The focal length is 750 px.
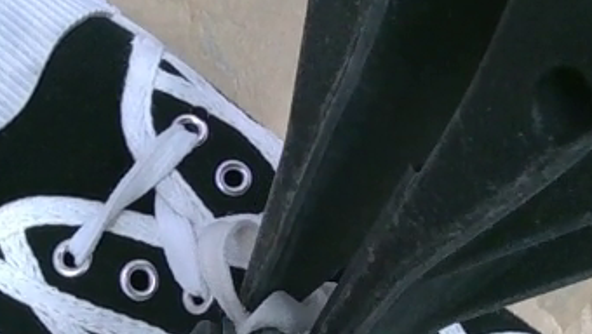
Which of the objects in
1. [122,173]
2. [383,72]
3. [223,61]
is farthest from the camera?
[223,61]

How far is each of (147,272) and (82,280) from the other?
0.014m

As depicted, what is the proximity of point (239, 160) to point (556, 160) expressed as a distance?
0.341 feet

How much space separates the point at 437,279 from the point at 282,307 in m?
0.034

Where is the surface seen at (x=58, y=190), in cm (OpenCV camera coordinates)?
(-5.4, 0.5, 16.9)

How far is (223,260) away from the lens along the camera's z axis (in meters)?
0.162

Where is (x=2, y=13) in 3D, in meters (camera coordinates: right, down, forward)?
(-0.068, -0.035, 0.173)

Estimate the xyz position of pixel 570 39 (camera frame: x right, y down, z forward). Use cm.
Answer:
(2.7, -1.2, 7.5)

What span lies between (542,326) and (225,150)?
15.1cm

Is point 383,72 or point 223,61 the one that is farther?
point 223,61

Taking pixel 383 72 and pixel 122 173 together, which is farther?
pixel 122 173

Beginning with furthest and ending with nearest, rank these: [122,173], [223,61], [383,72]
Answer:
[223,61] → [122,173] → [383,72]

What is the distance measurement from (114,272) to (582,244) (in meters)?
0.097

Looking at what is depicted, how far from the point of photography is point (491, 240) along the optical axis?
0.378ft

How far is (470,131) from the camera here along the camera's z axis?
0.090 meters

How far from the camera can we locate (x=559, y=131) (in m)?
0.081

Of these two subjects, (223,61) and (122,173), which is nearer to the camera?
(122,173)

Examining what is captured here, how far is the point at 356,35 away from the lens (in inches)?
4.14

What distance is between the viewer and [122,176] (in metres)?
0.173

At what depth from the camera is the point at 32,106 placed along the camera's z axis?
0.565ft

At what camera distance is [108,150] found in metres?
0.174

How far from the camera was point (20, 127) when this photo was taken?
0.559ft

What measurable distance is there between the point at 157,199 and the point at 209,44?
8.3 centimetres
